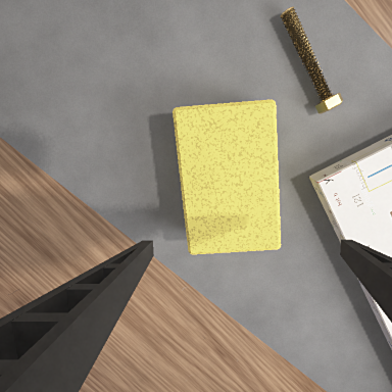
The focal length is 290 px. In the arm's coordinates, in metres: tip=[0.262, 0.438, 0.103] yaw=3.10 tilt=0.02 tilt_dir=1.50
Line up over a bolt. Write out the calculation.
Bolt: pixel (309, 61)
Going straight down, the gripper lands at: (241, 209)
Offset right in the picture ≈ 0.044 m
Offset up in the picture ≈ 0.090 m
Picture right, in the arm's axes = (cos(yaw), sin(yaw)) = (cos(3.10), sin(3.10)) = (-0.999, 0.042)
Picture up, in the arm's axes = (-sin(yaw), cos(yaw)) = (-0.042, -0.999)
Move = offset right × picture right + offset up × picture up = 0.044 × (-0.999, 0.042) + 0.090 × (-0.042, -0.999) = (-0.048, -0.088) m
Target = tip + move = (0.262, 0.438) + (-0.048, -0.088) = (0.214, 0.350) m
Distance to move = √((-0.048)² + (-0.088)²) = 0.100 m
Lined up to begin with (within 0.02 m)? 0.100 ≥ 0.02, so no
